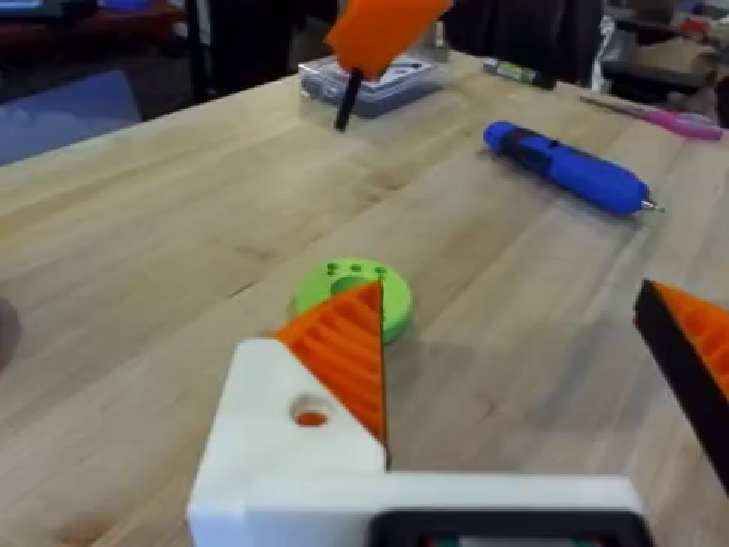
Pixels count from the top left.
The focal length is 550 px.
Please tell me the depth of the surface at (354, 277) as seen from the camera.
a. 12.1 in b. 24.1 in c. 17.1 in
c
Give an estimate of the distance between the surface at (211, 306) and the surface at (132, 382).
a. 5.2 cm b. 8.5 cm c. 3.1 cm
b
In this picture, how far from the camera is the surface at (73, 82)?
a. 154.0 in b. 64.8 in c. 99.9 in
b
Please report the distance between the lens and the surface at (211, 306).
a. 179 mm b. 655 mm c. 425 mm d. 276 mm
c
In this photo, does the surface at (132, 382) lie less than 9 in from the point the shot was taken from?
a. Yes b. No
b
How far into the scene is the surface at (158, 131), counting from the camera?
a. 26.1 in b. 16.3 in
a
